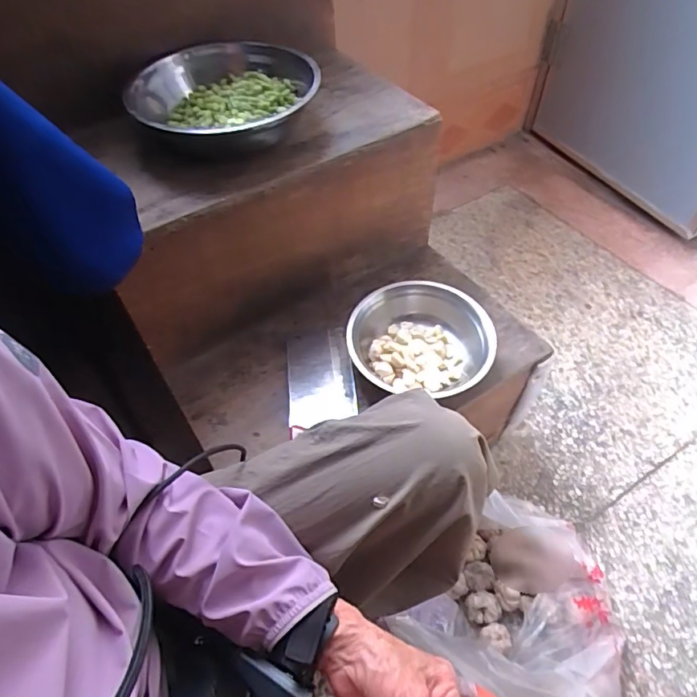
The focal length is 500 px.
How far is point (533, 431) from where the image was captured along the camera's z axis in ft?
3.118

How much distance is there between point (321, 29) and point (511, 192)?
29.28 inches

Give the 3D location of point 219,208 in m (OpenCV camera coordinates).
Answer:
(-0.157, -0.171, 0.608)

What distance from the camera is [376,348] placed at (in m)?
0.729

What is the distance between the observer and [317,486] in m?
0.429

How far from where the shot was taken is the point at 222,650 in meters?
0.424

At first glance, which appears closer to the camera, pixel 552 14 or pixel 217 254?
pixel 217 254

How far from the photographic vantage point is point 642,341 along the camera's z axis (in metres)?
1.076

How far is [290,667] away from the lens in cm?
38.5

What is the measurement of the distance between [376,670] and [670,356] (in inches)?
38.41

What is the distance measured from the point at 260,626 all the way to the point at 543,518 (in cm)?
56.5

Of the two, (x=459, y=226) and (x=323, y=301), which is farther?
(x=459, y=226)

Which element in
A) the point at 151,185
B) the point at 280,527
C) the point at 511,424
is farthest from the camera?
the point at 511,424

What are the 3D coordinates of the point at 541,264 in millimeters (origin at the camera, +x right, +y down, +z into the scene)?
(472, -205, 1219)

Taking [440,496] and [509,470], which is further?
[509,470]

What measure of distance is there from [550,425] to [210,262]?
697 mm

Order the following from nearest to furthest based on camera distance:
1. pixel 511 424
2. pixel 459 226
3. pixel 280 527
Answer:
1. pixel 280 527
2. pixel 511 424
3. pixel 459 226

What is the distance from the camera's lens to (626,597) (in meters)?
0.777

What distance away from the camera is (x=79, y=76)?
71.0 cm

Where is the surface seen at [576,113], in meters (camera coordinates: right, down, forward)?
(0.696, -0.715, 1.518)

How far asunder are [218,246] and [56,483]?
0.413 meters

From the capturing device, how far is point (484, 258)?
1.245 metres

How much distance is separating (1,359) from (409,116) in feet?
1.986
